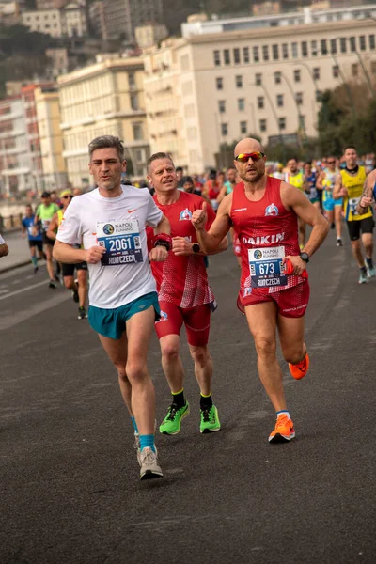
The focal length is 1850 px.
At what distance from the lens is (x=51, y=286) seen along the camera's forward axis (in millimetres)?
35116

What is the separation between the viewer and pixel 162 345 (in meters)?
11.8

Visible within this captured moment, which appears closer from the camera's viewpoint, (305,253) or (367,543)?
(367,543)

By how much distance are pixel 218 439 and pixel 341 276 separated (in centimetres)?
1656

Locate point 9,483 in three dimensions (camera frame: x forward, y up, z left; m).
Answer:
(10.25, -1.12, 0.99)

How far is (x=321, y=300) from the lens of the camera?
23.1 meters

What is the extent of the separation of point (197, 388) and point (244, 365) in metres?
1.69

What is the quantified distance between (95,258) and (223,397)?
3.68 metres

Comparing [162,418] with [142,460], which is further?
[162,418]

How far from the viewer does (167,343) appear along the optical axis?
11.8 meters

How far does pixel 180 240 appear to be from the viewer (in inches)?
446

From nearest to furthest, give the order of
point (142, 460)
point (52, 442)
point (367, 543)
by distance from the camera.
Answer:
point (367, 543), point (142, 460), point (52, 442)

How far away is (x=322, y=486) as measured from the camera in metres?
9.16

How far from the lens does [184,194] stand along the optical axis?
1215cm

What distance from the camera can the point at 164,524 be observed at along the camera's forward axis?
853 cm

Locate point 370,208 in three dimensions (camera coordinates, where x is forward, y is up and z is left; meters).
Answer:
(25.70, 1.03, -2.55)

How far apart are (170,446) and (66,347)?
348 inches

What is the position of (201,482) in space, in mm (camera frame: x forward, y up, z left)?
(9672, -1052, -71)

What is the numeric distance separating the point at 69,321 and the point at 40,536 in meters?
16.2

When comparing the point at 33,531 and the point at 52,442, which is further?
the point at 52,442

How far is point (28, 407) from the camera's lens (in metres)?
14.3

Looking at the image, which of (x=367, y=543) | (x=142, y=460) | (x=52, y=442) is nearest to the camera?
(x=367, y=543)

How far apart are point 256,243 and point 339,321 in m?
8.35
